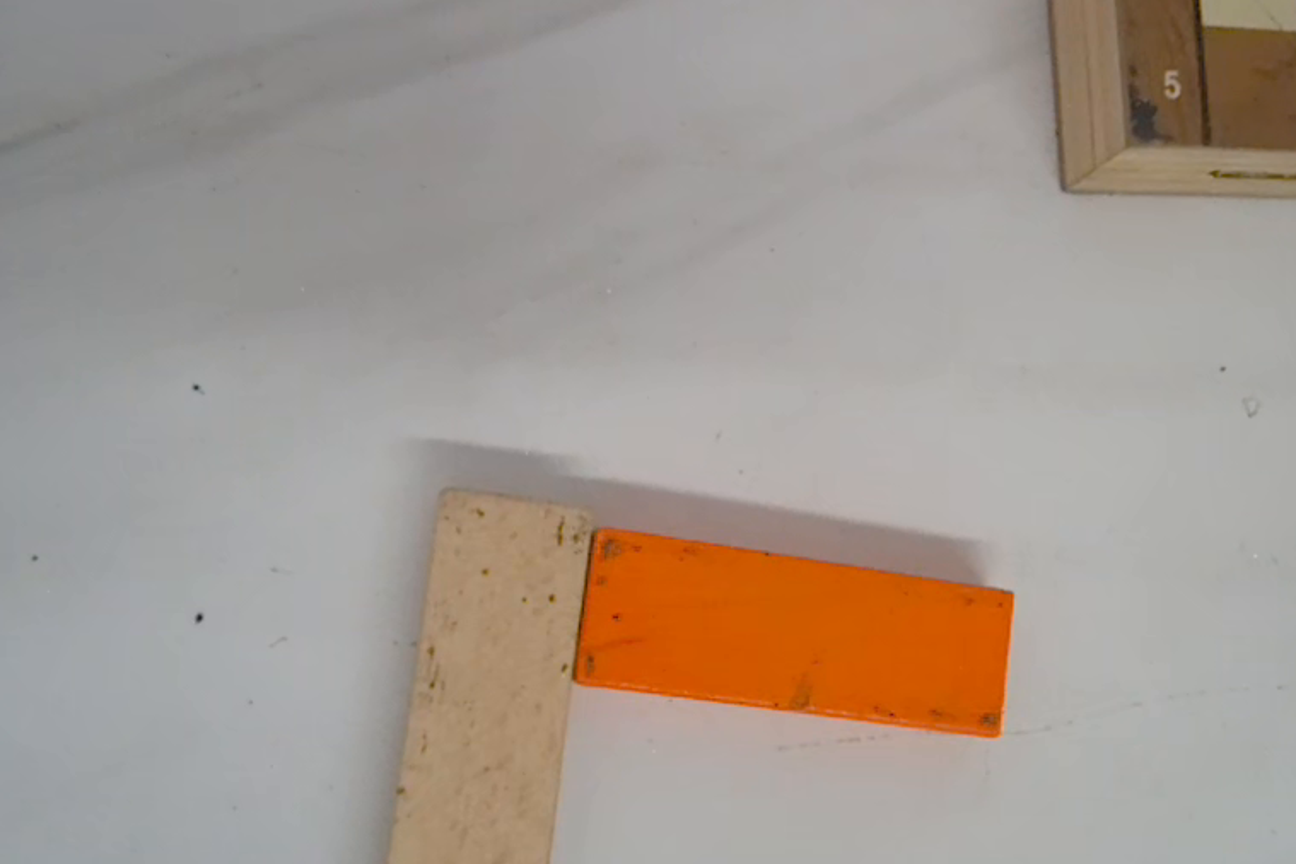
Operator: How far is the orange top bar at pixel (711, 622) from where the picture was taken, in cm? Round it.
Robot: 23 cm.
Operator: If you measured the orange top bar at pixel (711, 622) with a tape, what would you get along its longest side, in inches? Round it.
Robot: 3 in.
